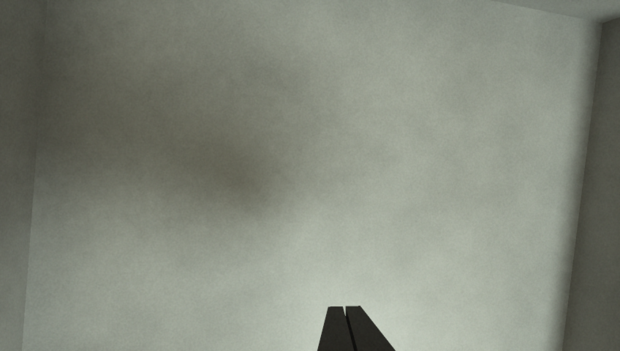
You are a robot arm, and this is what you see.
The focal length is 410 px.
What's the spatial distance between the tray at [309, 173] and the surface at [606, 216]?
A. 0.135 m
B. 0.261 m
A

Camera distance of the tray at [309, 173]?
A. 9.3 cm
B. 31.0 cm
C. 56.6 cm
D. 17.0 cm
D

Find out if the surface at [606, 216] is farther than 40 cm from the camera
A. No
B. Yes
A

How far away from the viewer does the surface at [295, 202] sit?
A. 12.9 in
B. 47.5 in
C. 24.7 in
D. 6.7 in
D

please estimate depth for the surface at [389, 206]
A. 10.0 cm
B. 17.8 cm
B

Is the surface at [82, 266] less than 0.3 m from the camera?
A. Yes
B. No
A

